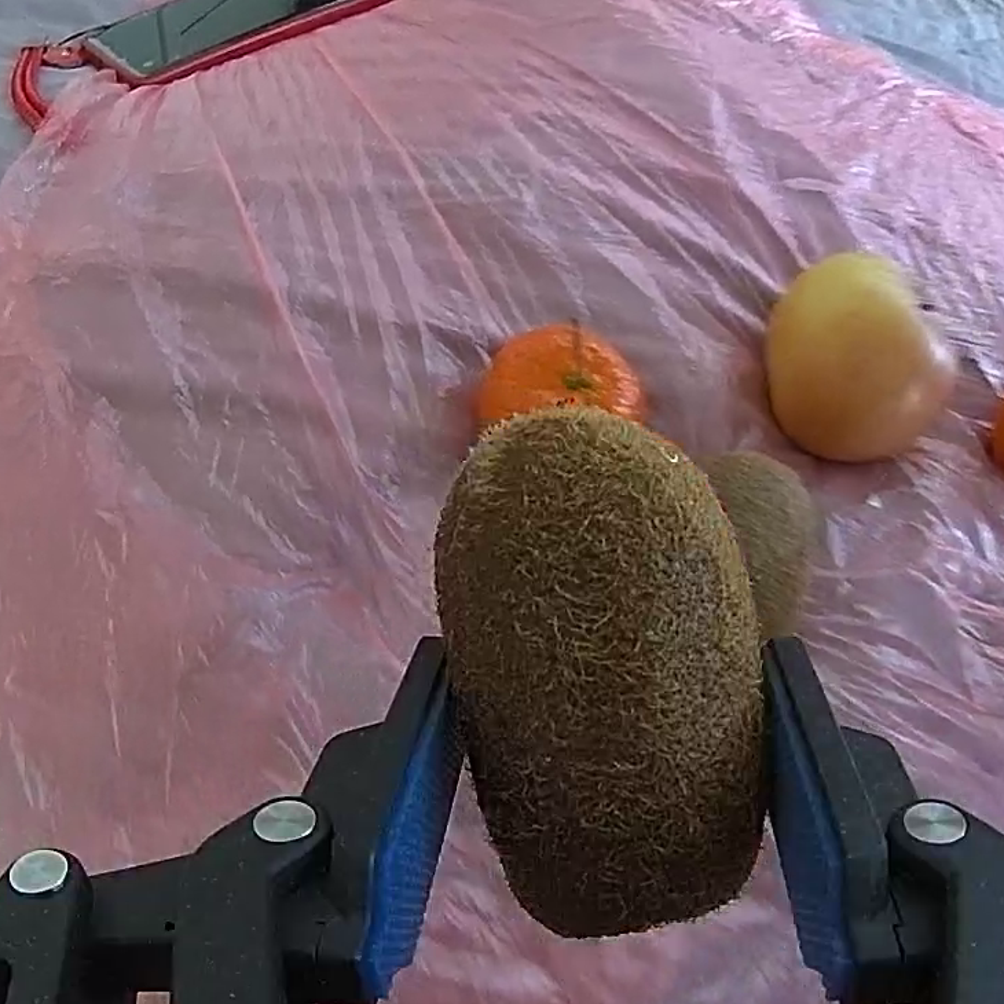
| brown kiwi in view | YES |
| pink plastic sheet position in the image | x=323, y=343 |
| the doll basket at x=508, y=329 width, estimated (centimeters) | can't see any doll basket |
